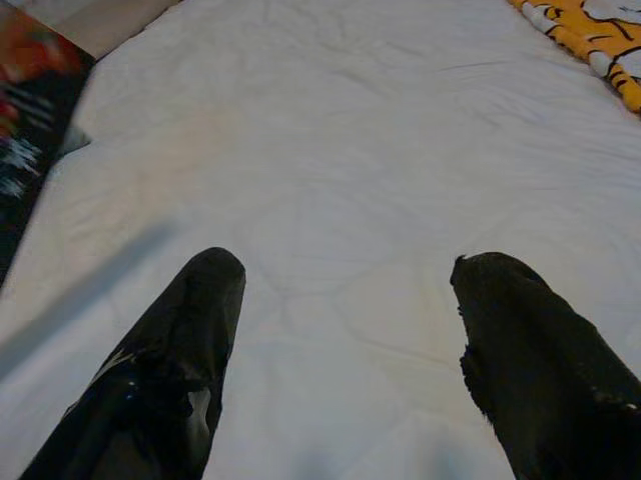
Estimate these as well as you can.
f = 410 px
Camera-to-point at <591, 155> range in millimetres?

379

In terms of distance from the camera, does the point at <114, 81> exceed the point at <598, 117>? Write 1 for yes and 0 for no.

1

In the actual world, the point at <132, 343> is how far from the point at <208, 265> in millimetres?

29

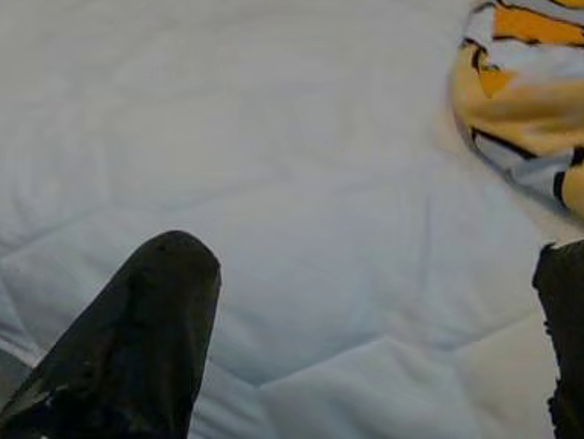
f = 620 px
Camera-to-point at <199, 134> range in millimetres?

427

In terms of distance from the camera, does the point at <440, 157> exceed the point at <40, 22>? Write 1 for yes and 0 for no.

0

In the actual world, the point at <199, 134> is how far from the point at <249, 146> in millimetres?

38

